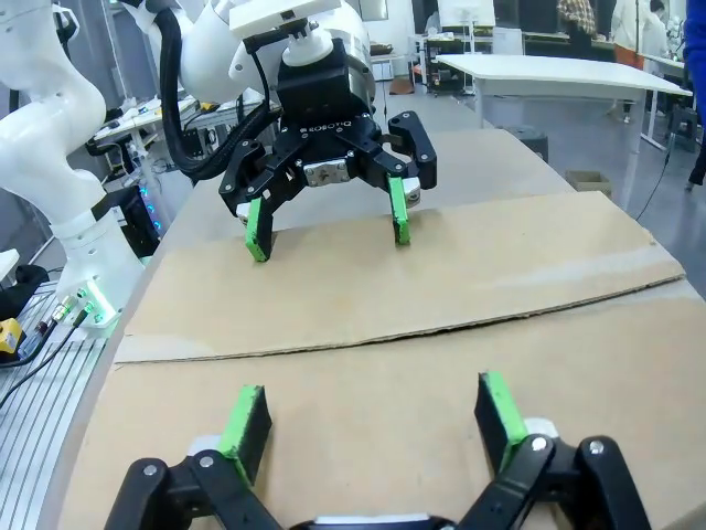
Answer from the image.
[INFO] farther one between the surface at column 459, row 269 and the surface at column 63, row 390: surface at column 63, row 390
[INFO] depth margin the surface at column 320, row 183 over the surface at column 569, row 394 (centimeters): 14.8
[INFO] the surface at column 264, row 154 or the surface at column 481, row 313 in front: surface at column 481, row 313
